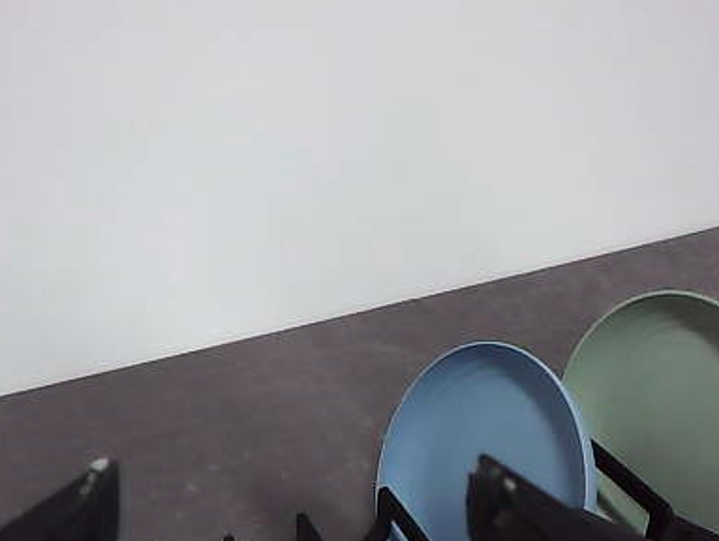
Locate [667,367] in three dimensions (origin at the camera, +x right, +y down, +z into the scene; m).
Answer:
(0.227, 0.072, 0.651)

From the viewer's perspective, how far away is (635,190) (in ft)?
3.576

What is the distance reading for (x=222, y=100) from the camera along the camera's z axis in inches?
32.65

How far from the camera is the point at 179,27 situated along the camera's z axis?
78.5 cm

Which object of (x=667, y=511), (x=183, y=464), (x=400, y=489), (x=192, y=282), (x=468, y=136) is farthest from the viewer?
(x=468, y=136)

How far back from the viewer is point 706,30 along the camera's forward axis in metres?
1.022

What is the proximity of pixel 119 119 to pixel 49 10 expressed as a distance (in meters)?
0.111

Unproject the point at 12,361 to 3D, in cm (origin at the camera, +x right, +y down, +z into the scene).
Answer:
(-35.6, 9.3, 84.9)

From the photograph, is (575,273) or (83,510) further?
(575,273)

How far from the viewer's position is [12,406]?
83.6 centimetres

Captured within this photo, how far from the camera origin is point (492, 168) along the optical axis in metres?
0.991

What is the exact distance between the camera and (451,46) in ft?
2.969

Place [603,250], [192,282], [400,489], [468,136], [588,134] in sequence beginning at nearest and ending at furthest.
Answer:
[400,489], [192,282], [468,136], [588,134], [603,250]

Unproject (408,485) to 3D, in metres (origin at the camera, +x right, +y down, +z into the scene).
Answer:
(0.036, 0.161, 0.633)

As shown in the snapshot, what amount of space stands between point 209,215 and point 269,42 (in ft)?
0.595

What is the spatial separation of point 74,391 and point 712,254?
0.783 metres

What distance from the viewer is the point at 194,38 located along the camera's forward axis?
0.795 meters

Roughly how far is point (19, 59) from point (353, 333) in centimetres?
44.4

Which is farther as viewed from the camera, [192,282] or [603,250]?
[603,250]

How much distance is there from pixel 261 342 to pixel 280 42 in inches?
12.69

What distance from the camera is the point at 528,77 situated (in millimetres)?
958

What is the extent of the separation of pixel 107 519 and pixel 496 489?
0.056 m
